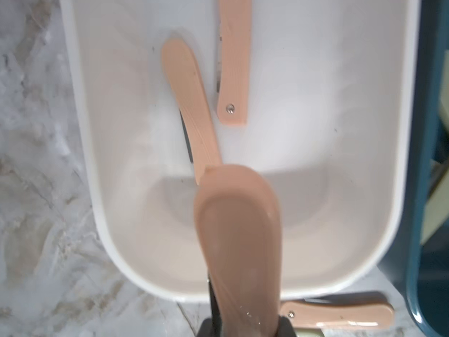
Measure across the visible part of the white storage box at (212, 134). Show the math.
Physical size ≈ 15.7 cm
Endpoints: (81, 134), (408, 134)
Size in pixels = 408 - 81 = 327 px
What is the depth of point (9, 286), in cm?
19.8
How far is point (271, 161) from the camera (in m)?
0.180
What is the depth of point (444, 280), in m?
0.202
